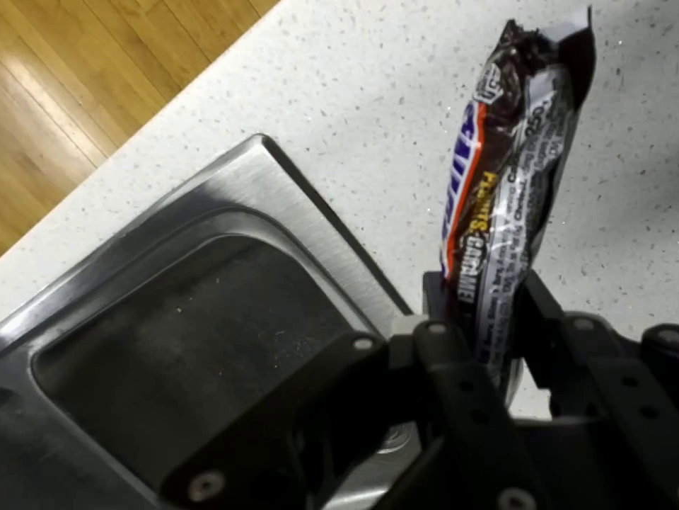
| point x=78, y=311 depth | 44 centimetres |
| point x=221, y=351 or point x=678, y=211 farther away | point x=221, y=351 |
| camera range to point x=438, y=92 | 26 centimetres |
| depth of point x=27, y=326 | 47 centimetres |
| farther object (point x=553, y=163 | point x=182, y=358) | point x=182, y=358 |
